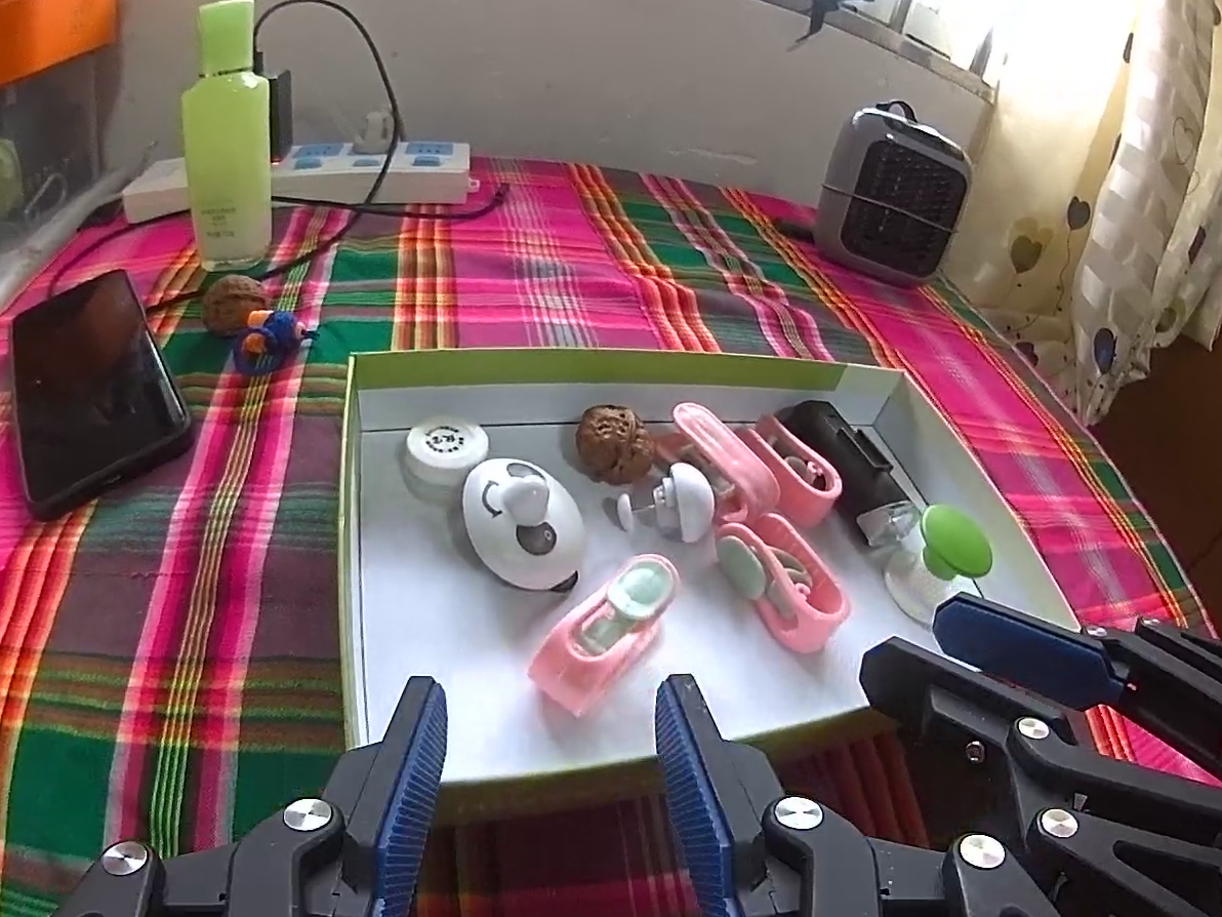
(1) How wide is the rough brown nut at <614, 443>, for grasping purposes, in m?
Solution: Roughly 0.026 m.
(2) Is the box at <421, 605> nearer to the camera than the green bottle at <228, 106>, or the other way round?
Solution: The box.
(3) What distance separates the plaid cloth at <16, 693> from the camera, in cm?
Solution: Roughly 13.8 cm.
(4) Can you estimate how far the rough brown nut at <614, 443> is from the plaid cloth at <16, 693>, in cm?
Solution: Roughly 21.3 cm.
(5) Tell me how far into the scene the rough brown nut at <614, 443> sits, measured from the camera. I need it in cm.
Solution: Roughly 20.7 cm.
